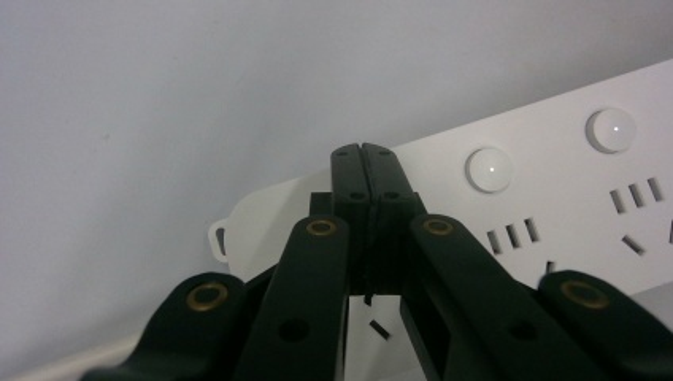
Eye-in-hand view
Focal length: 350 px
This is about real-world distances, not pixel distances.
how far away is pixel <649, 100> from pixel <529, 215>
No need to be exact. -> Approx. 0.06 m.
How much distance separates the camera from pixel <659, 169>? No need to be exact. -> Approx. 0.11 m.
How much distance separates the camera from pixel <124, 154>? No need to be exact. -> Approx. 0.14 m.
